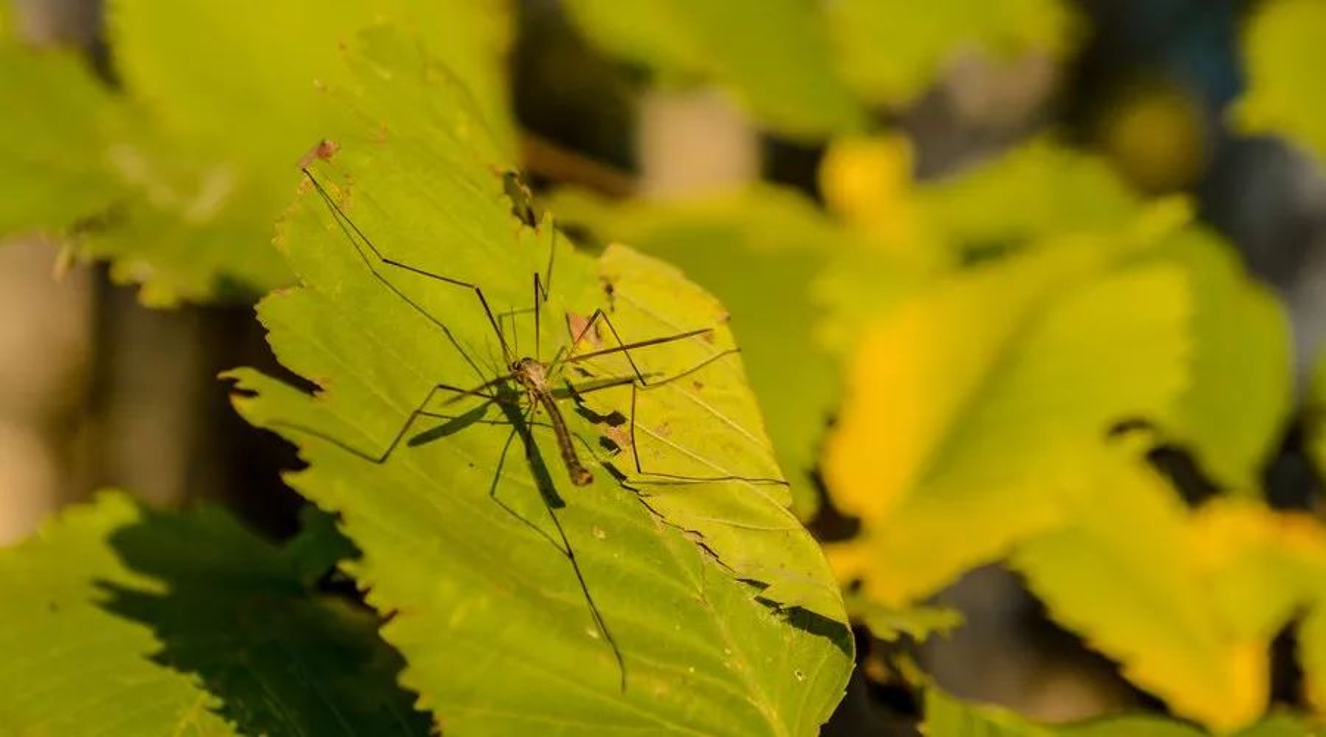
**Question:** Work out how far the spot at (x=164, y=183) is from the camera's viewpoint. Measure in inches. Digits only.
**Answer:** 10.0

**Question:** Compare the spot at (x=943, y=364) with the spot at (x=376, y=454): which one is closer to the camera?
**Answer:** spot at (x=376, y=454)

**Question:** Say the depth of the crane fly. Measure in inches. Digits only.
**Answer:** 7.5

**Question:** How much distance separates the camera from the spot at (x=526, y=506)? Measure in inches. Digits only.
**Answer:** 7.1

**Question:** Give me the direct distance from the spot at (x=376, y=454) to the crane fly at (x=522, y=367). Measure in inches. Digits only.
**Answer:** 0.9

